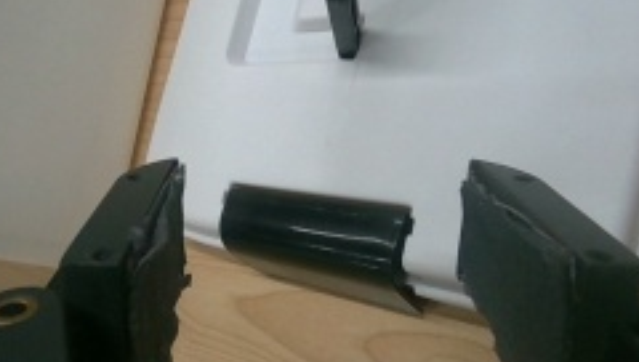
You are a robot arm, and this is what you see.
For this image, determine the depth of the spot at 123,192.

89mm

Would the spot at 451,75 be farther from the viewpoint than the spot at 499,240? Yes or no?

yes

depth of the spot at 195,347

225mm

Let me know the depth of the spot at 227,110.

209mm

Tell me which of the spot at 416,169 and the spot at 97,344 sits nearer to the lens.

the spot at 97,344

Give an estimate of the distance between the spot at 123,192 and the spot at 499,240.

58mm

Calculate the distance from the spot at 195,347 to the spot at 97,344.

160mm

